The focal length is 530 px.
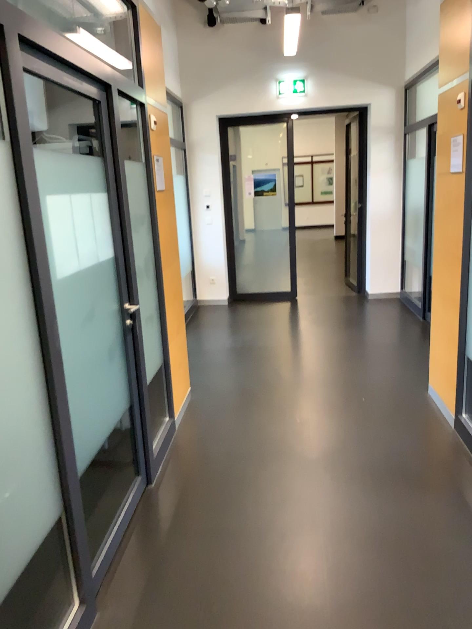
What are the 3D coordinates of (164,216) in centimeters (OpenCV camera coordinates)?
(-46, -60, 347)

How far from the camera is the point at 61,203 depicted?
1974 mm

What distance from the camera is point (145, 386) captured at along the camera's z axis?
288 cm

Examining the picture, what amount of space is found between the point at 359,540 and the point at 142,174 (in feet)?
7.11

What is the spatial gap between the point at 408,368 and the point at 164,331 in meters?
2.20

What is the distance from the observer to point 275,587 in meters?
2.11

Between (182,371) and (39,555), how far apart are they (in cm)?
158

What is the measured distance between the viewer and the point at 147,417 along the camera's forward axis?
10.00ft

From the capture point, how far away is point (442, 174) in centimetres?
338

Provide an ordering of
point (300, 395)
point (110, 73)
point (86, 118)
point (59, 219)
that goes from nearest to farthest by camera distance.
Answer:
point (59, 219) < point (110, 73) < point (86, 118) < point (300, 395)

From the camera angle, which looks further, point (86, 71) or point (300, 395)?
point (300, 395)

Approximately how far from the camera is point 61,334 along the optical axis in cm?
188

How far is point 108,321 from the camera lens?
245 cm

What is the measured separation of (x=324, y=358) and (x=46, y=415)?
132 inches

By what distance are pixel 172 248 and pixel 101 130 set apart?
1.22m

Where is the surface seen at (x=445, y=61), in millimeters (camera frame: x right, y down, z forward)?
(1272, -1492, 3191)

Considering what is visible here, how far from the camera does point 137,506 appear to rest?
266cm

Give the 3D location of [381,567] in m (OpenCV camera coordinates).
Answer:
(0.60, 1.07, 2.17)

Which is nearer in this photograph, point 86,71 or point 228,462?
point 86,71

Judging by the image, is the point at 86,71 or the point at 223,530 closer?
the point at 86,71

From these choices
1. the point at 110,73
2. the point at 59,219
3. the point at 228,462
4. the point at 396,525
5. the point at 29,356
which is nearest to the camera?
the point at 29,356

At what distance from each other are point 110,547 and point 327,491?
1112 millimetres

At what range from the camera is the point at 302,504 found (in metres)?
2.64
